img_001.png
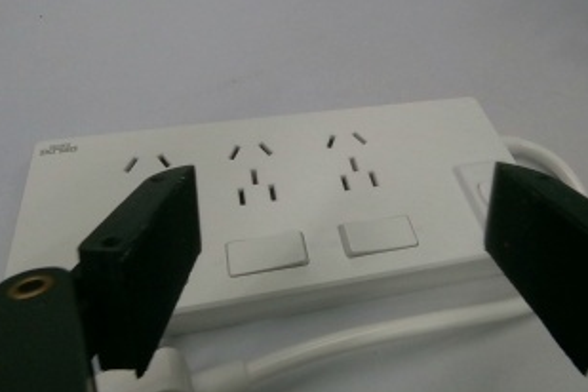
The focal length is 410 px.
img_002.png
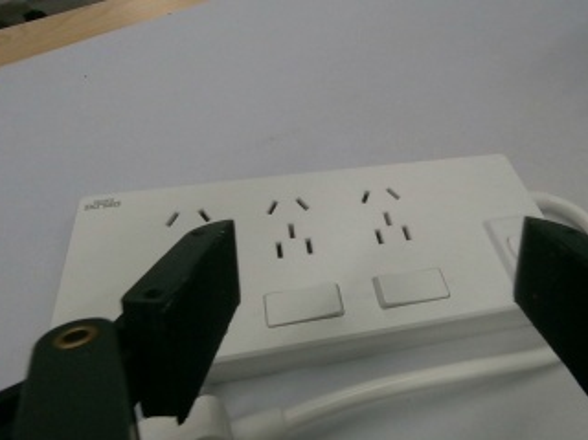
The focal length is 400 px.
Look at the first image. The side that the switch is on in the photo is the right.
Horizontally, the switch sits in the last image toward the right.
